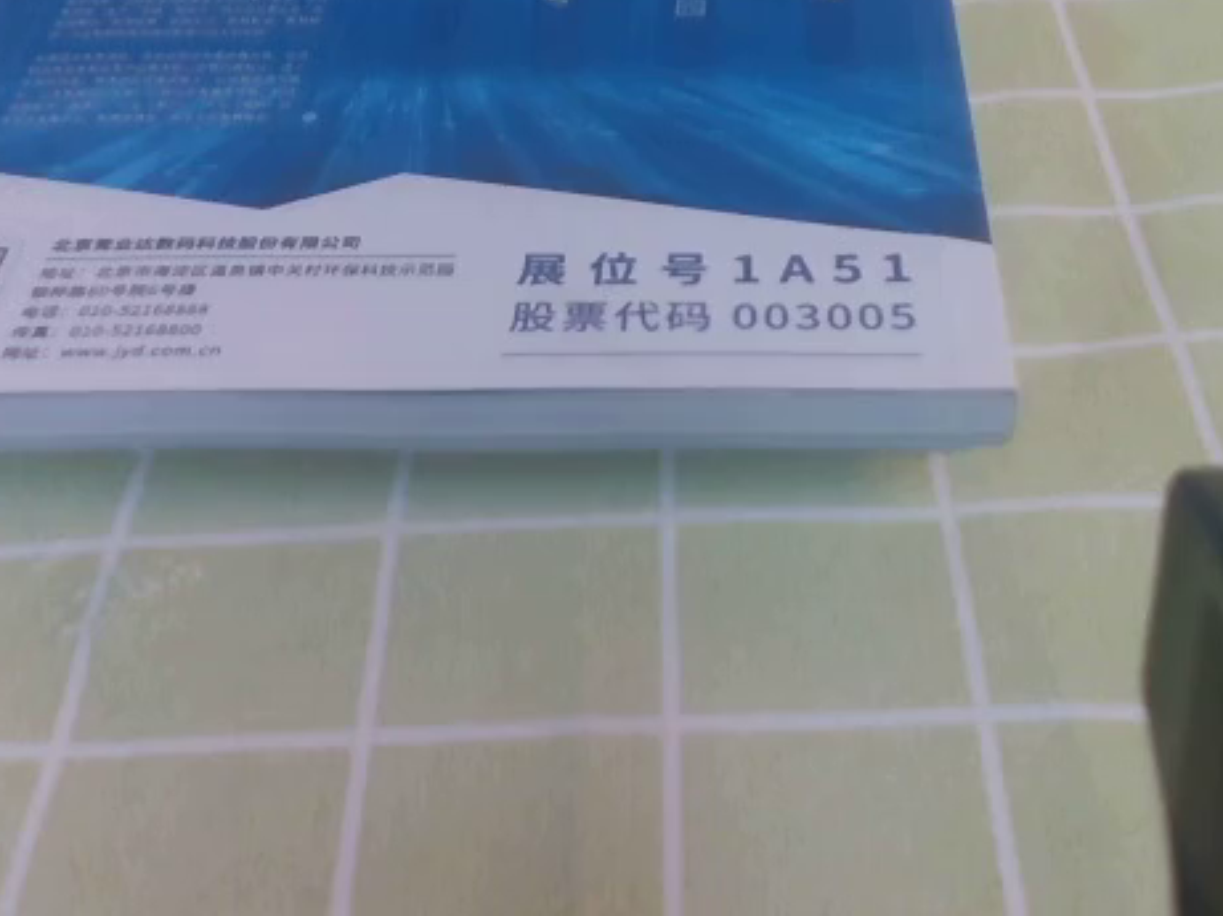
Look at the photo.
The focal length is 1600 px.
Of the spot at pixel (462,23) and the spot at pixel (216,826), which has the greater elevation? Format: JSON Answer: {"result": "spot at pixel (462,23)"}
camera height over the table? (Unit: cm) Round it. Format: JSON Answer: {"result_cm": 22}
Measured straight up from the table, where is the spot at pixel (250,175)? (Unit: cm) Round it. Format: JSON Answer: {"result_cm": 3}
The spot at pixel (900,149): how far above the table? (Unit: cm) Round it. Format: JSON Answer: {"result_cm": 3}
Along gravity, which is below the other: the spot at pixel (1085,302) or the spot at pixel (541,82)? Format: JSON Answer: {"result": "spot at pixel (1085,302)"}
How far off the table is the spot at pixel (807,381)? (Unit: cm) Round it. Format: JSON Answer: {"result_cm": 3}
